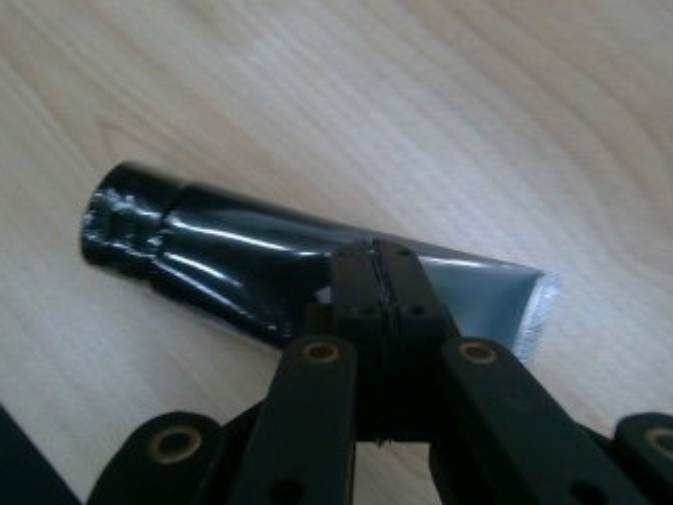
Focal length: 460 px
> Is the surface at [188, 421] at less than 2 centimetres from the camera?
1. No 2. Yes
1. No
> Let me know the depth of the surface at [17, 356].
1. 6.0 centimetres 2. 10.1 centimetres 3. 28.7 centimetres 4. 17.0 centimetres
4. 17.0 centimetres
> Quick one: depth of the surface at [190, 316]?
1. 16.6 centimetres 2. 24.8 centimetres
1. 16.6 centimetres
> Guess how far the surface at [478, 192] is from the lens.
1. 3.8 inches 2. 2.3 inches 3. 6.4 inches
3. 6.4 inches
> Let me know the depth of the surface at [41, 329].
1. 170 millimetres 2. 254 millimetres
1. 170 millimetres
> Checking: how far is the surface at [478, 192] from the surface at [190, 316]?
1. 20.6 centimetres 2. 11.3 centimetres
2. 11.3 centimetres
